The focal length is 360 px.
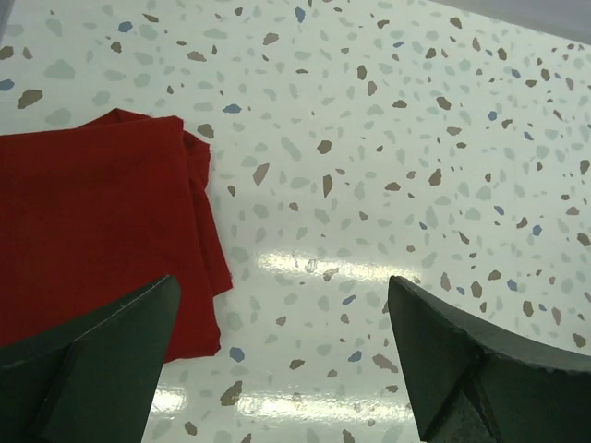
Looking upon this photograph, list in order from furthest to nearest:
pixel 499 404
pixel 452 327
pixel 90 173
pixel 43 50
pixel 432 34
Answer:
pixel 432 34 > pixel 43 50 > pixel 90 173 > pixel 452 327 > pixel 499 404

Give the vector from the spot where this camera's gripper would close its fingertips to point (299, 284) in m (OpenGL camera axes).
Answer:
(0.006, -0.038, -0.223)

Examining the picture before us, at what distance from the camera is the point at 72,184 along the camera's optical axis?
308mm

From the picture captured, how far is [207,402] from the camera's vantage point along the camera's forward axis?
332mm

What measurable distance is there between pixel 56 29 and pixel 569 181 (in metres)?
0.64

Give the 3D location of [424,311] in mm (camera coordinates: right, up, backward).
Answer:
(36, -26, -106)

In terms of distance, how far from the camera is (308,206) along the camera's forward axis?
1.279 ft

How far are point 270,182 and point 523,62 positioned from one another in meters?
0.40

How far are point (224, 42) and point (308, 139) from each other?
14.7cm

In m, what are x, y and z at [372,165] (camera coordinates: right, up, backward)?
(0.082, 0.068, -0.415)

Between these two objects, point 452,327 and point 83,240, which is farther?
point 83,240

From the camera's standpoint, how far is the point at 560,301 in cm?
43.2

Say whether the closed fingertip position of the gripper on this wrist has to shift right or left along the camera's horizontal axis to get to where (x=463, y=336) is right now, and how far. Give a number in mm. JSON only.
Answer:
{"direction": "right", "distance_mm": 47}

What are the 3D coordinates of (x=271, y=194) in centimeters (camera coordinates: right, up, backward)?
(-3.1, 3.2, -38.4)

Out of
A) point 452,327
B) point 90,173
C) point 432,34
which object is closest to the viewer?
point 452,327

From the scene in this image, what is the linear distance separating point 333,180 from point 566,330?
33.3 cm

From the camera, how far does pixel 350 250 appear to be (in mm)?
390

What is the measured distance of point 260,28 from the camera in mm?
420

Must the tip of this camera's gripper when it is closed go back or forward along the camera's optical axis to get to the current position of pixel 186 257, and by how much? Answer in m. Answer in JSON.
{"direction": "forward", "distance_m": 0.176}

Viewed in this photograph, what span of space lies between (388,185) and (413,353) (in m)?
0.32

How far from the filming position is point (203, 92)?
1.281ft

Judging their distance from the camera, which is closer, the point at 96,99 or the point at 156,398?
the point at 156,398

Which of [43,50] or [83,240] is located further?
[43,50]

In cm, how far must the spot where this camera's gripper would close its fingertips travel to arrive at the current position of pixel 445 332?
7.2

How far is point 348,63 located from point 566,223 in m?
0.34

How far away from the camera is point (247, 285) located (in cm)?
36.0

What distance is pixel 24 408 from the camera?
6.5cm
